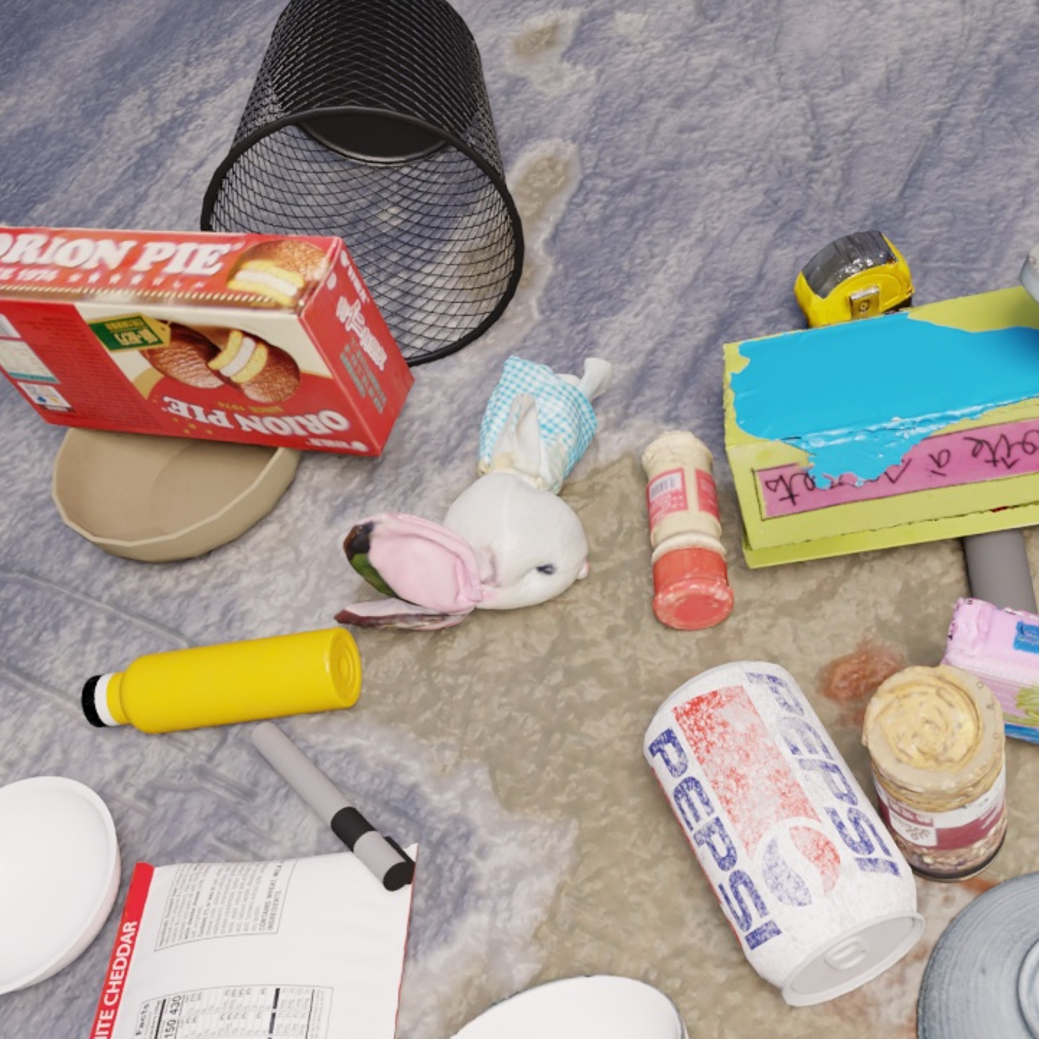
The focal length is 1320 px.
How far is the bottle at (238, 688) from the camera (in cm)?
70.7
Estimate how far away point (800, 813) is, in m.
0.542
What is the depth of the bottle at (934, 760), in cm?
56.4
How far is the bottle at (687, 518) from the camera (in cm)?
70.5
